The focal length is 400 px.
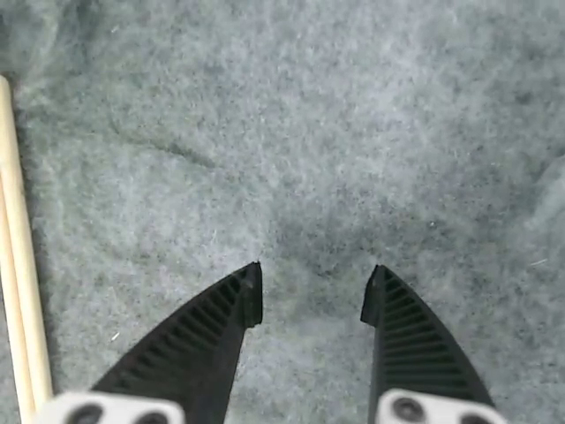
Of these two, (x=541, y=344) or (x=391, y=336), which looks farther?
(x=541, y=344)

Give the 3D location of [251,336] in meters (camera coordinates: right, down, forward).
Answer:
(-0.010, 0.045, 0.139)

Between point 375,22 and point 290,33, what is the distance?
0.092 feet

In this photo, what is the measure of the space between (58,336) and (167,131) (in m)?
0.08

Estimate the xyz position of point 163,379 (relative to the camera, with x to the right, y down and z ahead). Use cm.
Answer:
(-2.3, 3.5, 8.2)

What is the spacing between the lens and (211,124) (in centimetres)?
13.6

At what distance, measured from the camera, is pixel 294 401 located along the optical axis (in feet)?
0.46

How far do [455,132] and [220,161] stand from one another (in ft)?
0.26

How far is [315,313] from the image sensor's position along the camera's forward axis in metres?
0.14

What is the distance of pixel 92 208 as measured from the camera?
0.14 metres

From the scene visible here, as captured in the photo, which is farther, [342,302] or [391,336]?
[342,302]

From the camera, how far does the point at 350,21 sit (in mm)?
133

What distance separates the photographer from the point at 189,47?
0.445 ft

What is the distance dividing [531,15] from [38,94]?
16.7 centimetres

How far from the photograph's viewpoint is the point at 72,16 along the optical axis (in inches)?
5.38

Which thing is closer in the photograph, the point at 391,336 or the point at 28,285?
the point at 391,336

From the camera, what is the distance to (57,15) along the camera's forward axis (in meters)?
0.14

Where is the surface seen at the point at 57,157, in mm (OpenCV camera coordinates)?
(-76, -17, 139)

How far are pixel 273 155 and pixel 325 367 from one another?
0.246 feet

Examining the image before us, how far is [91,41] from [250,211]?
7.9 centimetres

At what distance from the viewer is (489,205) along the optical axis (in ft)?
0.44
